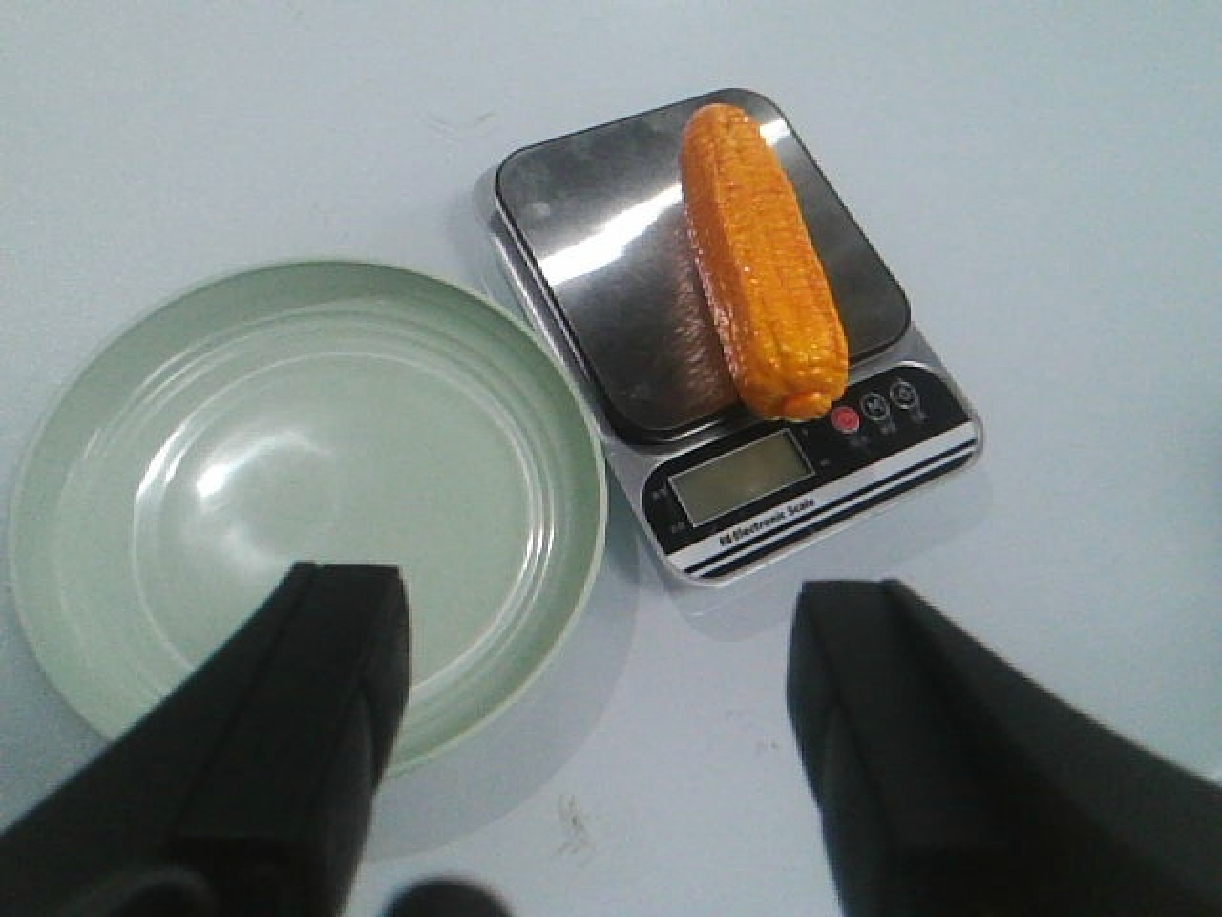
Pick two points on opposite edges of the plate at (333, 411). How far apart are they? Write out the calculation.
Real size ≈ 19.6 cm
Opposite edges: (22, 474), (602, 544)
Size in the image = √((602 - 22)² + (544 - 474)²) = 584 px
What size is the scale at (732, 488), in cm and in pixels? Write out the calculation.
Real size ≈ 19.4 cm
Opposite edges: (616, 120), (840, 527)
Size in the image = √((840 - 616)² + (527 - 120)²) = 465 px
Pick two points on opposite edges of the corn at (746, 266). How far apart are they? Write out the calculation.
Real size ≈ 4.3 cm
Opposite edges: (702, 281), (813, 245)
Size in the image = √((813 - 702)² + (281 - 245)²) = 117 px
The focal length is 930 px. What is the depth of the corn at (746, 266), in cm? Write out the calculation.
Distance from the camera = focal length · real size / size in the image = 930 · 4.3 / 117 = 34.2 cm
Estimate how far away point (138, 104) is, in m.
0.42
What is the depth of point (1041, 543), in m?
0.39
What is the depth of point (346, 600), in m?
0.10
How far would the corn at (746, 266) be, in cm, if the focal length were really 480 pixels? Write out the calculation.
Distance from the camera = focal length · real size / size in the image = 480 · 4.3 / 117 = 17.6 cm
